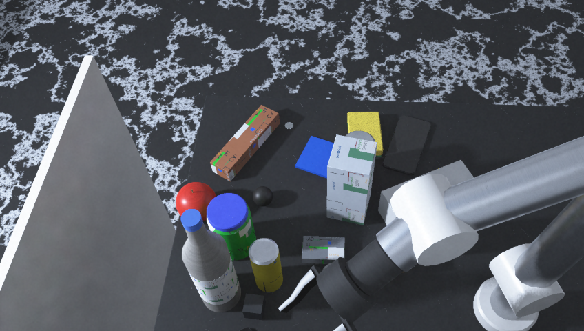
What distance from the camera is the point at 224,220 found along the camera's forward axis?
3.304 ft

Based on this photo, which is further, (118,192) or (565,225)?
(118,192)

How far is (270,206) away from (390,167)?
275 mm

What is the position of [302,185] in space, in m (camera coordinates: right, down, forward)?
(0.023, 0.044, 1.200)

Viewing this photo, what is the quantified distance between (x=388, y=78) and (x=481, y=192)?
5.968ft

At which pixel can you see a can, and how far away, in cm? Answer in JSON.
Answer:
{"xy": [266, 265], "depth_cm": 95.9}

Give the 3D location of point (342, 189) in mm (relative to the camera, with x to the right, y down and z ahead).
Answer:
(96, 46, 1048)

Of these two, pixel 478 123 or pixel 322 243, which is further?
pixel 478 123

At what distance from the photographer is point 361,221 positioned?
1.128 meters

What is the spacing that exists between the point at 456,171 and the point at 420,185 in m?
0.438

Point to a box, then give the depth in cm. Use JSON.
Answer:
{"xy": [245, 143], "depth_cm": 122.4}

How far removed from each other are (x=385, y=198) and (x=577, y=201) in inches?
15.86

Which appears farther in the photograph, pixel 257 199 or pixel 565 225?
pixel 257 199

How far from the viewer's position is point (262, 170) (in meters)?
1.228

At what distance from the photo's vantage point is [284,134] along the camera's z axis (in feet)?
4.207

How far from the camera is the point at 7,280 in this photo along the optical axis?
0.993m

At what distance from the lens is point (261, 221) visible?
1156 millimetres

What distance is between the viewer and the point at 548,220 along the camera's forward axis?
1.126 metres

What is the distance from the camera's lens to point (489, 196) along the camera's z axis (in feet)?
2.178

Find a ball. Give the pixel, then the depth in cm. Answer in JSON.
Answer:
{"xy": [262, 196], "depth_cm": 114.4}
